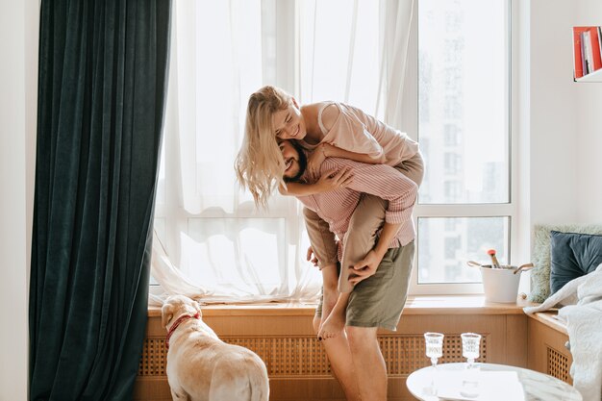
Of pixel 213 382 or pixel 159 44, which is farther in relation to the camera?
pixel 159 44

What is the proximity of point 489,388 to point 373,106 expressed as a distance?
4.80 ft

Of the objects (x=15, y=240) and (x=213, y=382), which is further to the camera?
(x=15, y=240)

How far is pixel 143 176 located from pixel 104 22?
0.72m

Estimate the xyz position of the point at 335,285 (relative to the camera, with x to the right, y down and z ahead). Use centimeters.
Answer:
(13, 33, 234)

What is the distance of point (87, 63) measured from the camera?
2.71 meters

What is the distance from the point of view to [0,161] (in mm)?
2523

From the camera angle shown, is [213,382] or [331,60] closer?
[213,382]

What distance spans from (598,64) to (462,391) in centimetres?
140

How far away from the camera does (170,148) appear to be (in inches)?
114

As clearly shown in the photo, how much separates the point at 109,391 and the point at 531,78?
2.49 meters

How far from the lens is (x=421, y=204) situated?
308 centimetres

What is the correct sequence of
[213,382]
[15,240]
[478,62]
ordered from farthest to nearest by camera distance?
[478,62]
[15,240]
[213,382]

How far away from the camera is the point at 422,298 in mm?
2971

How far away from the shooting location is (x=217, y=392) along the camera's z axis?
6.45ft

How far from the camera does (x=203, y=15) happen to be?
2877mm

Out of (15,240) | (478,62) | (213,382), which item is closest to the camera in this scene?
(213,382)

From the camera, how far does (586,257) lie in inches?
100

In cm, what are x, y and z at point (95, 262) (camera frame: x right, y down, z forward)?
(-93, 28, 271)

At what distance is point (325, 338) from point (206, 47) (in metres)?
1.50

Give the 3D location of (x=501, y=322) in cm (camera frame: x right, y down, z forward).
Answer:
(92, 56, 276)

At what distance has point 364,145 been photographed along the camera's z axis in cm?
198

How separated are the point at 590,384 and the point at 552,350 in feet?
1.76
